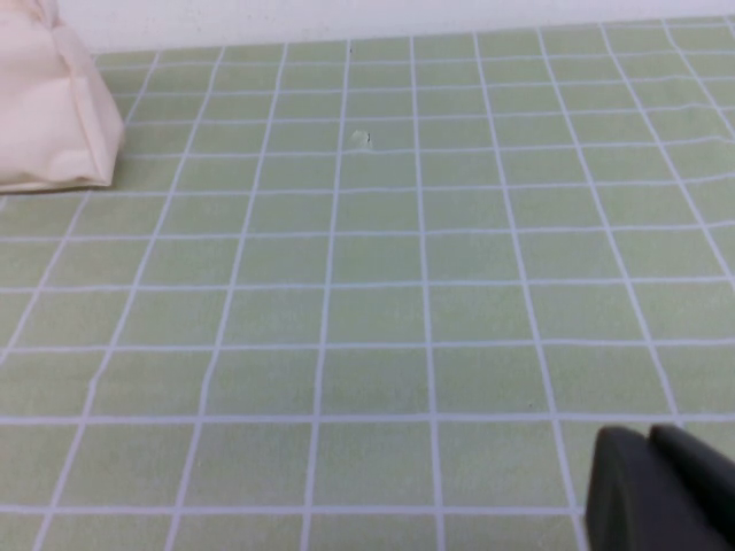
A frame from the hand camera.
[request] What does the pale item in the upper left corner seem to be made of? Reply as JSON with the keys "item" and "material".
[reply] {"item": "pale item in the upper left corner", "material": "fabric"}
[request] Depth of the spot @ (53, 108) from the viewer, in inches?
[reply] 14.3 inches
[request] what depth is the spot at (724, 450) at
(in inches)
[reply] 10.7 inches
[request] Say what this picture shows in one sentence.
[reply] A mostly empty green surface with a grid of pale lavender lines, with a pale cloth-like item at the upper left and a dark object poking in at the lower right.
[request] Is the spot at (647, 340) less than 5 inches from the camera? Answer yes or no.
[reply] no
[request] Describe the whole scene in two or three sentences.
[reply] A green surface marked with a grid of pale lavender lines fills most of the view, and it is almost entirely clear. A pale pinkish, cloth-like item is partly visible in the upper left corner, and a blurry dark shape, probably the gripper, enters at the lower right. Along the top edge, a whitish area lies beyond the surface.
